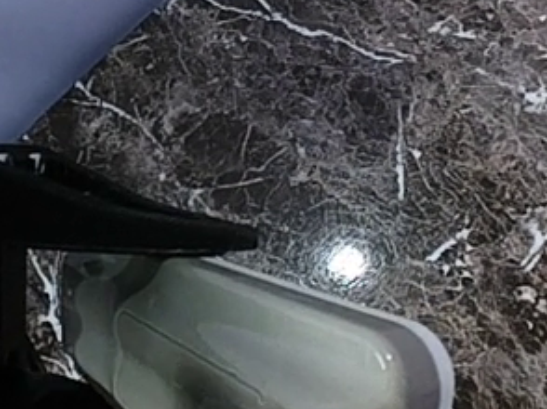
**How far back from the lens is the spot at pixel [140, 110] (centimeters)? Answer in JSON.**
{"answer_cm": 62.7}

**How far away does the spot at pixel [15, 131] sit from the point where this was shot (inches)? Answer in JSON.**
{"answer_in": 28.2}

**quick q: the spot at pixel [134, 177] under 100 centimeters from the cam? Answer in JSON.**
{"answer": true}

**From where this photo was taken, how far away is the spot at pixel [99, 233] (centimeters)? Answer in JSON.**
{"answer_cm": 13.6}

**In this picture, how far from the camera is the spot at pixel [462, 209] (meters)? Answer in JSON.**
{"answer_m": 0.476}

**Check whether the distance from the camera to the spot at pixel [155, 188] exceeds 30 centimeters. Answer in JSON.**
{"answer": true}

